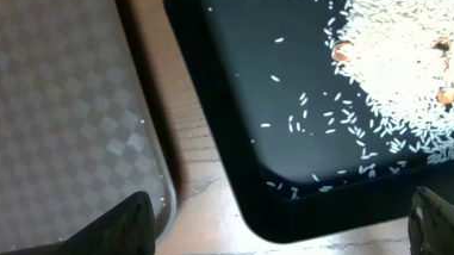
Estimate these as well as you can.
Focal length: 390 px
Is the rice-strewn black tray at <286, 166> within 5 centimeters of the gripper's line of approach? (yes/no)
no
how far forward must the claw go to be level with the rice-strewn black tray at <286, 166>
roughly 15.5 centimeters
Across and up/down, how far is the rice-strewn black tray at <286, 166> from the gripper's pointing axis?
right 0.8 centimeters and down 9.7 centimeters
